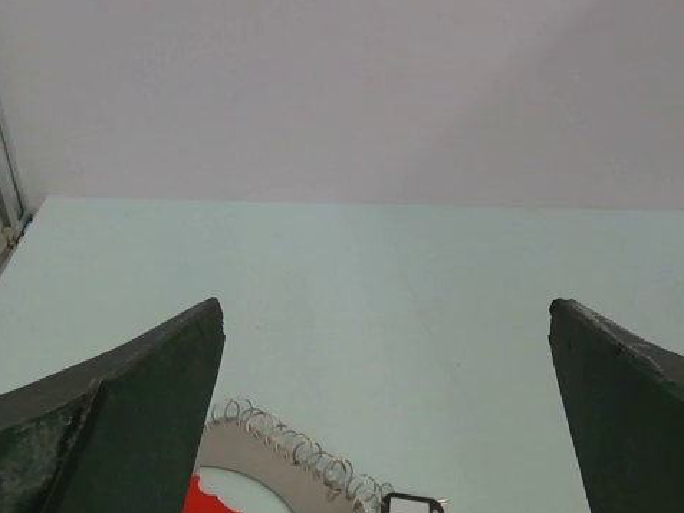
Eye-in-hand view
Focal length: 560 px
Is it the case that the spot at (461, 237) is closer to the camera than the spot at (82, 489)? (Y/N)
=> N
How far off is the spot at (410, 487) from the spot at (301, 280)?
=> 0.263 metres
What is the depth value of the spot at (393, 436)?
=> 0.466 metres
